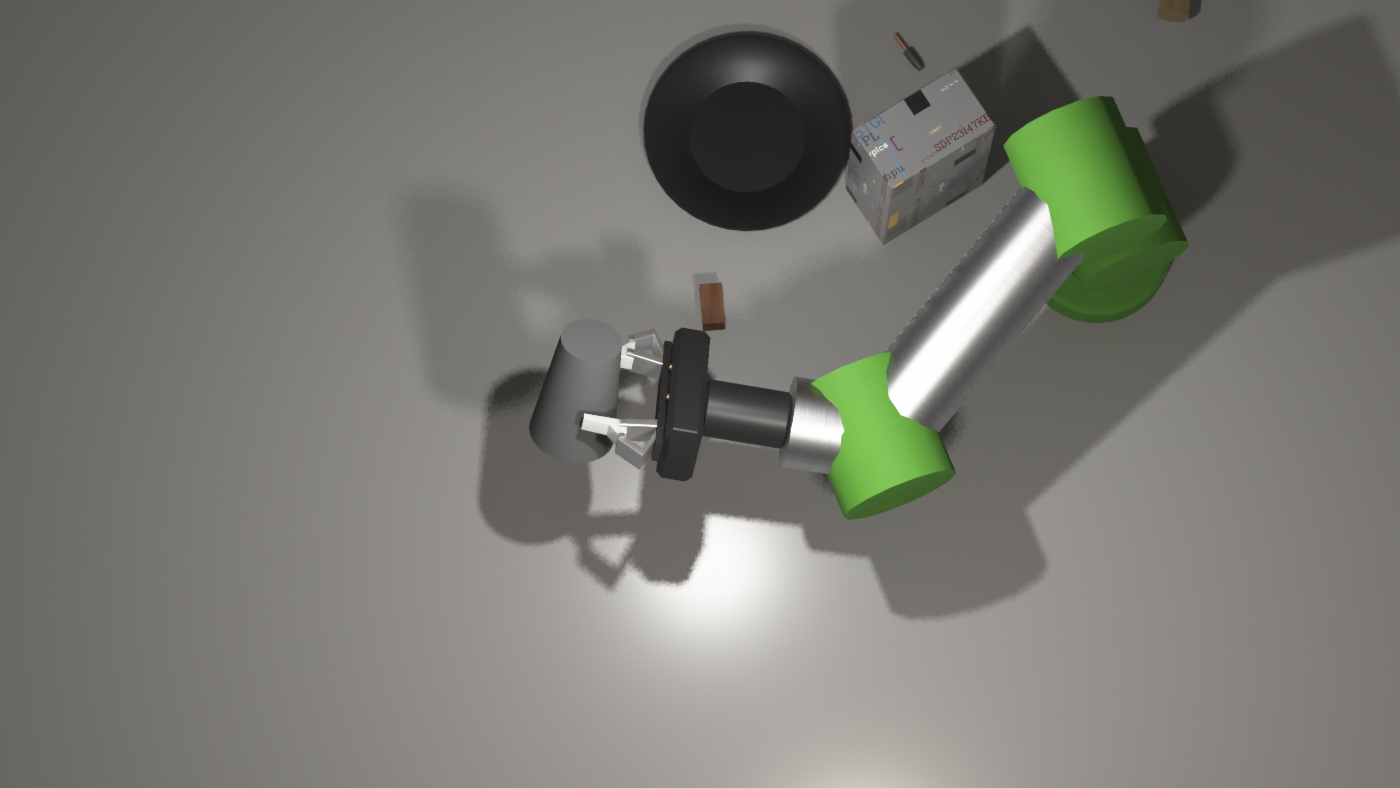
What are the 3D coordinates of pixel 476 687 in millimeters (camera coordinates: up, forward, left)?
(-241, 2902, 183)

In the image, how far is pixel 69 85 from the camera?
3026 mm

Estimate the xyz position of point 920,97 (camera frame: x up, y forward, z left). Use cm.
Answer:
(23.8, 284.4, -17.7)

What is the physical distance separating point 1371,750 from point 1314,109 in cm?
54.8

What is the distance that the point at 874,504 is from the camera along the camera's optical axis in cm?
275.4

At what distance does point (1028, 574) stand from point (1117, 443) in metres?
0.13

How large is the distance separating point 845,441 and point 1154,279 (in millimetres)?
364

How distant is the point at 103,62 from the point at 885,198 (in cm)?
69.2

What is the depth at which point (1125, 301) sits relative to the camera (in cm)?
293.7

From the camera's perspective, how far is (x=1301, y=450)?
2942mm

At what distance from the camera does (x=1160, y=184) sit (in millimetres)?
2838

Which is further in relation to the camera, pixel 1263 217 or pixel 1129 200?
pixel 1263 217

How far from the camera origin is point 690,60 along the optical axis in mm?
3010

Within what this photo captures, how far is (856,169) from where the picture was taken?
291.0 cm

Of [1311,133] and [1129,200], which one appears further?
[1311,133]

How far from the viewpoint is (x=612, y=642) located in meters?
2.91

